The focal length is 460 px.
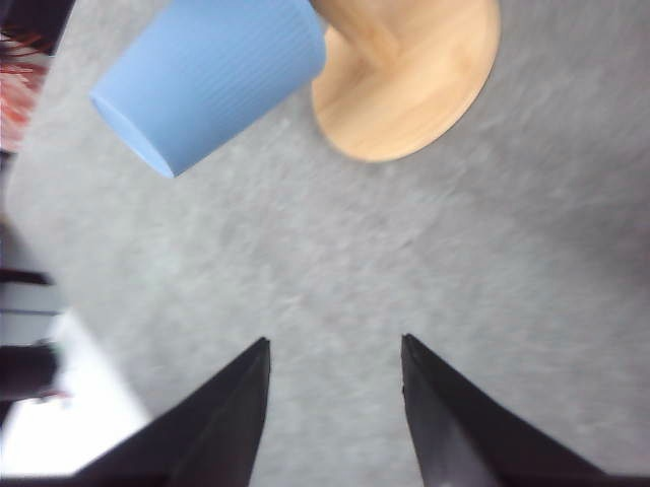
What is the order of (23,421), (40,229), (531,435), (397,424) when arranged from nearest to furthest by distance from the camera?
(531,435) < (397,424) < (23,421) < (40,229)

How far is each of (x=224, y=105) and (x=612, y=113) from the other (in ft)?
0.681

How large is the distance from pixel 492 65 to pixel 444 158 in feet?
0.214

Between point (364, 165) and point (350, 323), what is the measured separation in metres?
0.118

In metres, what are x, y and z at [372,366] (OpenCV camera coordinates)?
(0.026, 0.084, 0.310)

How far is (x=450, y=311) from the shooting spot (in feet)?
0.939

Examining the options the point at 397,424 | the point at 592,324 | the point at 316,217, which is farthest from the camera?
the point at 316,217

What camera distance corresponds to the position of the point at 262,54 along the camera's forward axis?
0.706ft

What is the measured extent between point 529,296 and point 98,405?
45.7 centimetres

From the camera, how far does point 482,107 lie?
0.984 feet

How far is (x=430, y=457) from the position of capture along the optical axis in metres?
0.098

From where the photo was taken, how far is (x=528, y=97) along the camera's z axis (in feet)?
0.929

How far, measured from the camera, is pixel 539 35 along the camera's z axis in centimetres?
28.6

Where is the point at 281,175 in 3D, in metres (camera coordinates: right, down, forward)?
(-0.045, -0.059, 0.399)

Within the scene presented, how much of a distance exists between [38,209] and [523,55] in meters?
0.695

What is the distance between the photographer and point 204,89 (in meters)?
0.210

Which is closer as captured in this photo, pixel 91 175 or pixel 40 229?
pixel 91 175

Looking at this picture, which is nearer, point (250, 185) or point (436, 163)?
point (436, 163)

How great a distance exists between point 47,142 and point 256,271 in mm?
540

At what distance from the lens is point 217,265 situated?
0.425 meters

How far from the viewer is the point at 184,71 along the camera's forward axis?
20.6 centimetres

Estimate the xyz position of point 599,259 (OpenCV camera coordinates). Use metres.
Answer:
(0.140, 0.009, 0.244)

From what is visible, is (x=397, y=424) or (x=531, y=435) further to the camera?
(x=397, y=424)
